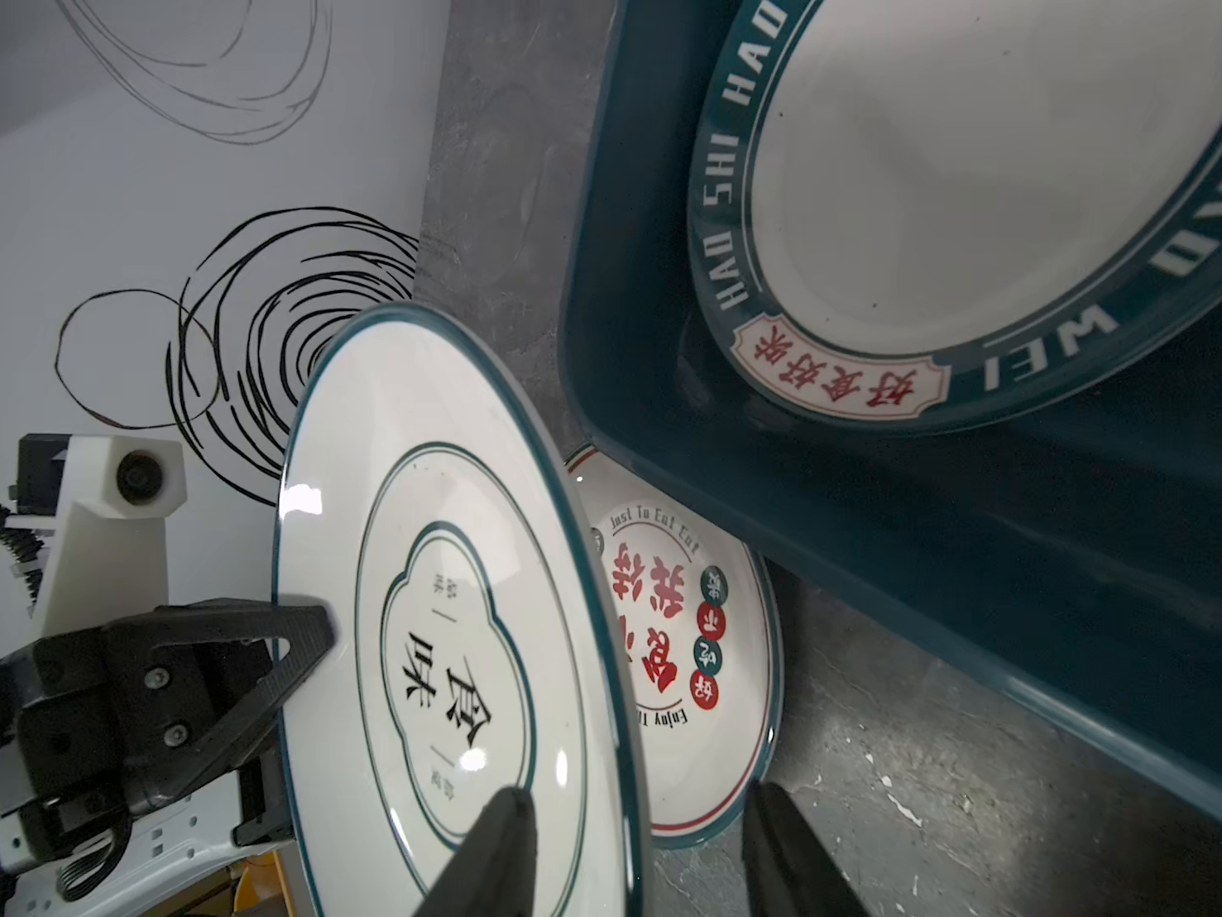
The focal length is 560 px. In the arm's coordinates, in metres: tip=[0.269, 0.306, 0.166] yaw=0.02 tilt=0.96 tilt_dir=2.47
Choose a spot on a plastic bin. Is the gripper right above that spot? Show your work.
Plastic bin: pixel (1168, 553)
Going straight down, the gripper lands at: (628, 809)
Error right in the image ≈ 0.061 m
Error up in the image ≈ 0.039 m
Image right, in the arm's axes = (cos(yaw), sin(yaw)) = (cos(0.02), sin(0.02)) = (1.000, 0.020)
Image up, in the arm's axes = (-sin(yaw), cos(yaw)) = (-0.020, 1.000)
Move = error right × image right + error up × image up = 0.061 × (1.000, 0.020) + 0.039 × (-0.020, 1.000) = (0.060, 0.040) m
New position = tip + move = (0.269, 0.306) + (0.060, 0.040) = (0.329, 0.346) m
Distance to move = √(0.060² + 0.040²) = 0.072 m
Lined up (within 0.02 m)? 0.072 ≥ 0.02, so no
